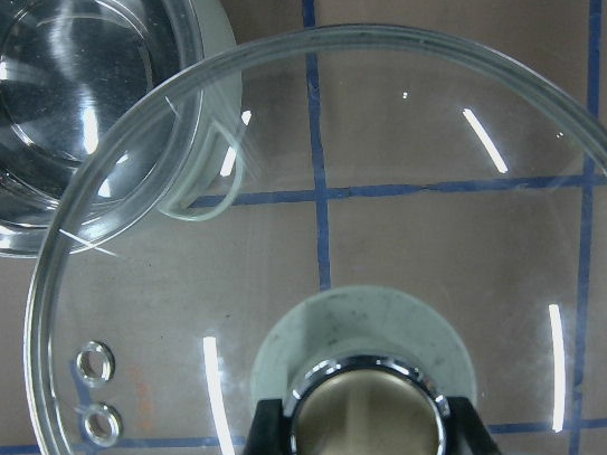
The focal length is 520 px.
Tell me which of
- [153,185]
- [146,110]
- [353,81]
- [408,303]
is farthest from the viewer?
[353,81]

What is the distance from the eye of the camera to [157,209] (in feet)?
1.152

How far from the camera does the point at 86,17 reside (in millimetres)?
407

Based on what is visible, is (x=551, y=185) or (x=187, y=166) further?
(x=551, y=185)

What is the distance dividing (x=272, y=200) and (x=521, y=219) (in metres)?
0.222

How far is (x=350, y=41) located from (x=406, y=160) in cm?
26.7

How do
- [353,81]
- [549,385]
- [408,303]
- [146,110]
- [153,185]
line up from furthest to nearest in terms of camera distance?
[549,385]
[353,81]
[153,185]
[146,110]
[408,303]

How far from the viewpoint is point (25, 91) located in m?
0.421

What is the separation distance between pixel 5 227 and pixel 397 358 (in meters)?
0.316

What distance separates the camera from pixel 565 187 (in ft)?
1.451

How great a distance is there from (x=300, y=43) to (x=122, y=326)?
0.332m

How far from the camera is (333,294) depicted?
156 millimetres

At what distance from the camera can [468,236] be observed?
0.458 metres

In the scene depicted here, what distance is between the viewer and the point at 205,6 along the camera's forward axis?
34.3 cm

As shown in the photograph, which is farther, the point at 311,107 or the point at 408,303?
the point at 311,107

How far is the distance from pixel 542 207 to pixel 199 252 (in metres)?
0.299

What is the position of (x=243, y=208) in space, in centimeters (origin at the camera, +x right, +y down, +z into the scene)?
(-5.4, -1.7, 46.4)

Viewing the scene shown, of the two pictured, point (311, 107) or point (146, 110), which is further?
point (311, 107)

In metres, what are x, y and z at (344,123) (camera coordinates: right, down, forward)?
(0.036, -0.090, 0.447)

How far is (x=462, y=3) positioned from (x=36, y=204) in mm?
377

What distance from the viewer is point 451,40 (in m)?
0.190

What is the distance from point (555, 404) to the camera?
0.478 metres

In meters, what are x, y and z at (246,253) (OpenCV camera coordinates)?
(-0.051, 0.023, 0.463)
